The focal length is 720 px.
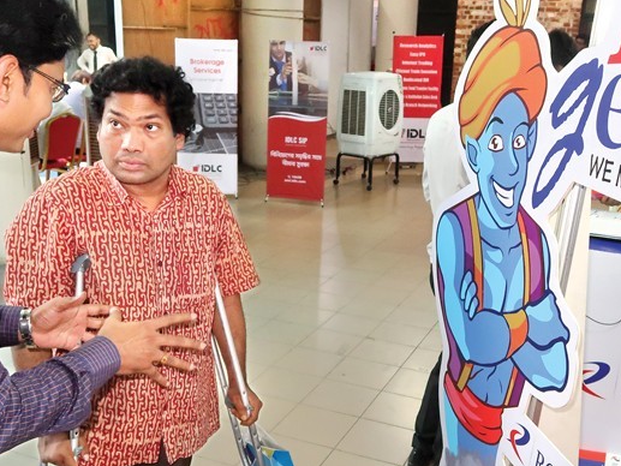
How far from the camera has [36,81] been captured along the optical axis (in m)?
1.22

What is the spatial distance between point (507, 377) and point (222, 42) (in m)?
6.07

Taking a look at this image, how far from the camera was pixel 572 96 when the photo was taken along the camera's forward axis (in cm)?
113

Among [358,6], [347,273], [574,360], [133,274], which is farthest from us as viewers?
[358,6]

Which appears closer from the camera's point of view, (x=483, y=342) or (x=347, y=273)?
(x=483, y=342)

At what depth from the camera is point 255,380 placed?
12.1 ft

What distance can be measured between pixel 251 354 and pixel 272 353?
4.6 inches

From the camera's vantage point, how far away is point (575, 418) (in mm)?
1366

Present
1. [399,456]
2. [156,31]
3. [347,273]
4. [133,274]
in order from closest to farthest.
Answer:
1. [133,274]
2. [399,456]
3. [347,273]
4. [156,31]

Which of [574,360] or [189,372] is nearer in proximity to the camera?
[574,360]

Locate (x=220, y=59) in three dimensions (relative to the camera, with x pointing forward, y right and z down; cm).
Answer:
(694, -85, -164)

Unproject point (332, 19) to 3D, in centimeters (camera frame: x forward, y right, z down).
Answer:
(1125, 34, -326)

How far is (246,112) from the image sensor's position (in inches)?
362

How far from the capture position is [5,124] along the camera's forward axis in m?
1.22

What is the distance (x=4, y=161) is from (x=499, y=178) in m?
4.31

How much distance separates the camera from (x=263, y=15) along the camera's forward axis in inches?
342

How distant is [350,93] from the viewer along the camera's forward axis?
8352mm

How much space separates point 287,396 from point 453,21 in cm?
880

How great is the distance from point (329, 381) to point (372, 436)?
0.58 metres

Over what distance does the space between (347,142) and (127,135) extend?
698cm

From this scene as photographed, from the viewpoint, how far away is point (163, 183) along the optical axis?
1.77 metres

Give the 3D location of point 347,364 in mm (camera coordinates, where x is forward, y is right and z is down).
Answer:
(3906, 206, 726)

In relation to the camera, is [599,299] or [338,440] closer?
[599,299]
